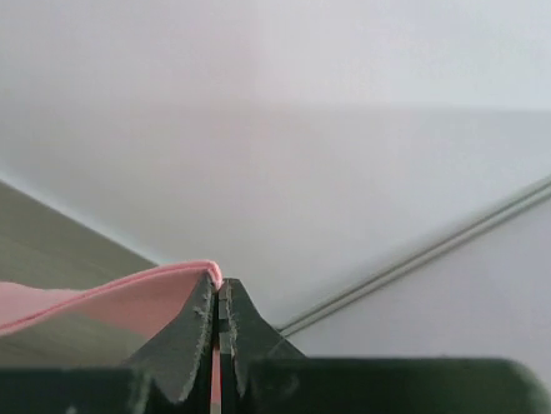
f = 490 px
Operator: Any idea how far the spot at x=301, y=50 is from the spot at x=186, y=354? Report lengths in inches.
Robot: Roughly 27 in in a straight line.
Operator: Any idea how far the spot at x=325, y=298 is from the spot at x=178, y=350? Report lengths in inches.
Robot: Roughly 45 in in a straight line.
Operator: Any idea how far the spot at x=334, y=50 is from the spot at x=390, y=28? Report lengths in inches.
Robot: Roughly 3 in in a straight line.
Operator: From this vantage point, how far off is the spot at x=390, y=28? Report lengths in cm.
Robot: Maybe 71 cm.
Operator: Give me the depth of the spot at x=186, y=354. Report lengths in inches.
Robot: Depth: 3 in.
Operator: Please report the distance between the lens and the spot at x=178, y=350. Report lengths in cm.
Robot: About 8 cm from the camera.
